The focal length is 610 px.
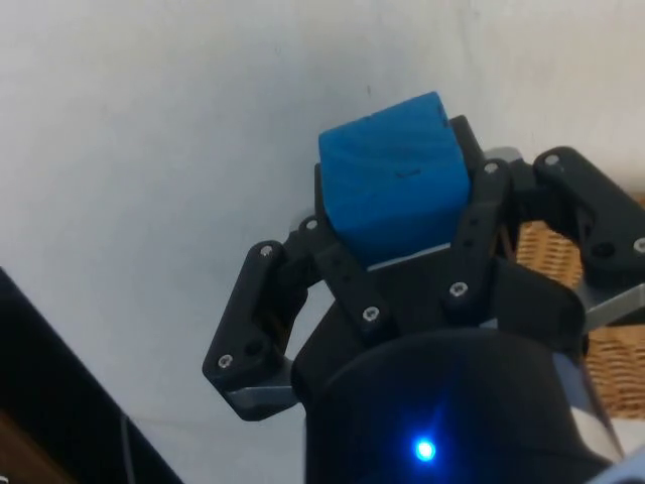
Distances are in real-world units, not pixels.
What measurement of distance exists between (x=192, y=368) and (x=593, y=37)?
0.42 metres

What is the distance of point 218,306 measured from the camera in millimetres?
508

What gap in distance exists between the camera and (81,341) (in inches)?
22.10

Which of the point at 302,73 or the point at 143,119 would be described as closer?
the point at 302,73

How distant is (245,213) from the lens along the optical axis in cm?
43.5

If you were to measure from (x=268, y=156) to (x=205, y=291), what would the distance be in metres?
0.15

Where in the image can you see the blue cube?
[395,173]

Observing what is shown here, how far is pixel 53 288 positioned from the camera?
1.689 ft

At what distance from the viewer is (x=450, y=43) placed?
0.34 m

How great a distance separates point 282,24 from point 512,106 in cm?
13.9

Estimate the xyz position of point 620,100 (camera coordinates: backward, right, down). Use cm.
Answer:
(-34.8, 16.6, -8.6)

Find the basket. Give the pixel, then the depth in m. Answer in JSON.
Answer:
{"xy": [554, 254], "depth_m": 0.421}

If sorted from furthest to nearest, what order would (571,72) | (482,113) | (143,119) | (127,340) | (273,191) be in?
(127,340) → (273,191) → (143,119) → (482,113) → (571,72)

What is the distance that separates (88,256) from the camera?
0.48 meters

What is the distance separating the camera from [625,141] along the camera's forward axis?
365mm

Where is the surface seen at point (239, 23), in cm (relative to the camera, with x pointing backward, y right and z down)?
(-34.0, -4.7, -12.6)

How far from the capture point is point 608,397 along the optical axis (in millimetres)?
469

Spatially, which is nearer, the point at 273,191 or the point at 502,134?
the point at 502,134
